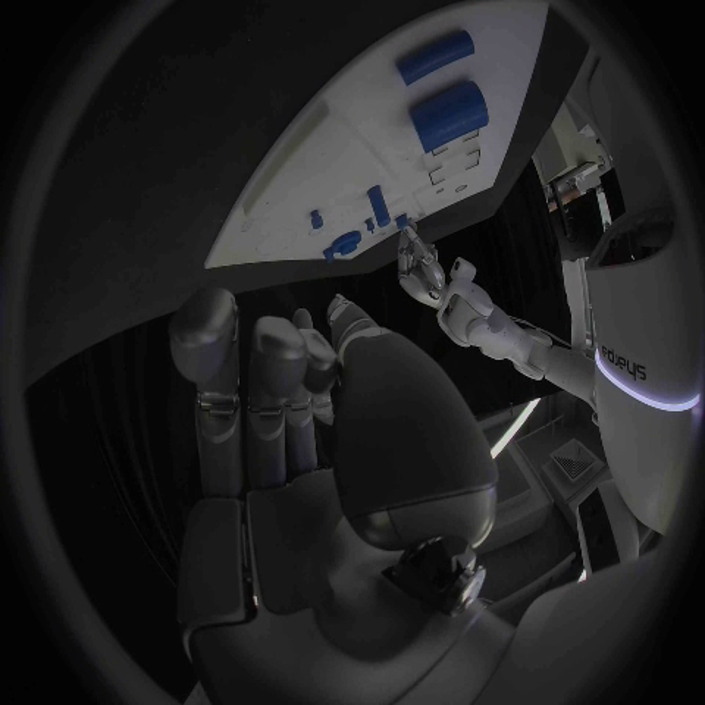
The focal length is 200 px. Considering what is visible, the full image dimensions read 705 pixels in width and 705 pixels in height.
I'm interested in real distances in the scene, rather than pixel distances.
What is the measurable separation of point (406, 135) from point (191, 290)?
336 mm

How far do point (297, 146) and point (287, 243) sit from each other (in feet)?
0.573

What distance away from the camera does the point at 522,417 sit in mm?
1370

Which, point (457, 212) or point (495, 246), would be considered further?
point (495, 246)

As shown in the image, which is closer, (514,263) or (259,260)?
(259,260)

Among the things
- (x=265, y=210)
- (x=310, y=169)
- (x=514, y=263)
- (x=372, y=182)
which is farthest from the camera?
(x=514, y=263)

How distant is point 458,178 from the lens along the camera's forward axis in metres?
0.234

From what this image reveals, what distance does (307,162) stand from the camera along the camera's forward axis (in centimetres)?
12.5

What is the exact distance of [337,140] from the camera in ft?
0.374

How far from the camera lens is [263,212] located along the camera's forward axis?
157 mm

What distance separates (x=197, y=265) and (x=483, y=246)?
167.8cm

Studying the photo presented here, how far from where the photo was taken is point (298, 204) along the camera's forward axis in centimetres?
17.4

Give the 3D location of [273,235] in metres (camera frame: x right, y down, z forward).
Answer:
(-0.098, -0.123, 0.235)

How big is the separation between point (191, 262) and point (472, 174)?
417 mm

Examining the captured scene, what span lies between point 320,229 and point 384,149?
0.149 meters

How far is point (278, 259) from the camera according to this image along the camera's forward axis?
31.7 cm

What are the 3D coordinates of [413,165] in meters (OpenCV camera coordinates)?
(0.079, -0.180, 0.191)

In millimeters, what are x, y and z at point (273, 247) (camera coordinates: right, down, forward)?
(-110, -124, 268)

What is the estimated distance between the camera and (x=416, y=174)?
8.34 inches

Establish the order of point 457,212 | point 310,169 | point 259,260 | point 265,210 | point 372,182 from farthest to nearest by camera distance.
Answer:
1. point 457,212
2. point 259,260
3. point 372,182
4. point 265,210
5. point 310,169

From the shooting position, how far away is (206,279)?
0.825 feet

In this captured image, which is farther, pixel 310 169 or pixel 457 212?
pixel 457 212

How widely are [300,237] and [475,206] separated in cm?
46.8
